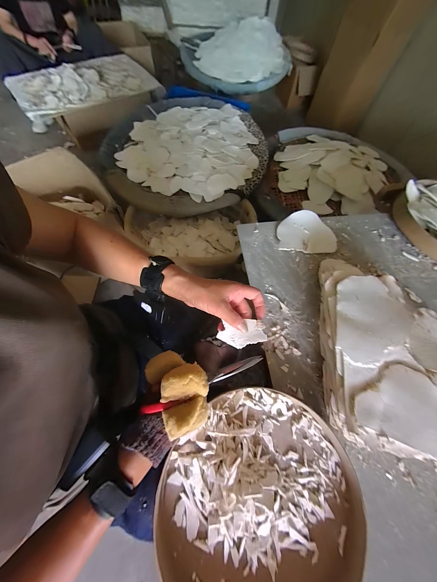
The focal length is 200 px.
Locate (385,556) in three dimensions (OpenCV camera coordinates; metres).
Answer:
(0.257, 0.408, 0.302)

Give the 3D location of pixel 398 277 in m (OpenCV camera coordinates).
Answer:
(0.447, -0.034, 0.490)

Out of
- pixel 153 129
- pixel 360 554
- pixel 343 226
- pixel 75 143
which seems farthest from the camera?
pixel 75 143

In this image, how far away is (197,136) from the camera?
3.466ft

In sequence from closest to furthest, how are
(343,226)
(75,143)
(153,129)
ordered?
(343,226), (153,129), (75,143)

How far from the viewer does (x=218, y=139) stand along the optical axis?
1061mm

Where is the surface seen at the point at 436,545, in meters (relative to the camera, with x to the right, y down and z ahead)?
(0.338, 0.394, 0.306)

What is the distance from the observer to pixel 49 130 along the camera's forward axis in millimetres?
1674

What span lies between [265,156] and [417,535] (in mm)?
1298

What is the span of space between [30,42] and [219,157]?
200.1 centimetres

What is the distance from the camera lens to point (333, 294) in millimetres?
390

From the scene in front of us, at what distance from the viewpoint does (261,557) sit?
28.8cm

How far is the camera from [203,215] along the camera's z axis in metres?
1.015

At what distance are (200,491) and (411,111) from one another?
2288 millimetres

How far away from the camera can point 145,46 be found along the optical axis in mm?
1809

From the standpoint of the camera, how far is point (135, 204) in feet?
3.047

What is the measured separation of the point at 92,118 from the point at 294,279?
5.896 feet

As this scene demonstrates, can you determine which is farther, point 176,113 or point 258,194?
point 176,113

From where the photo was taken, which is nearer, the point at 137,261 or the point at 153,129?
the point at 137,261

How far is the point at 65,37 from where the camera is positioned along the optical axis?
5.084ft

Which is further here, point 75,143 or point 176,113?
point 75,143

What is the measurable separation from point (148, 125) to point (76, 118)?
0.626 meters

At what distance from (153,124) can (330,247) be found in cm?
128.7
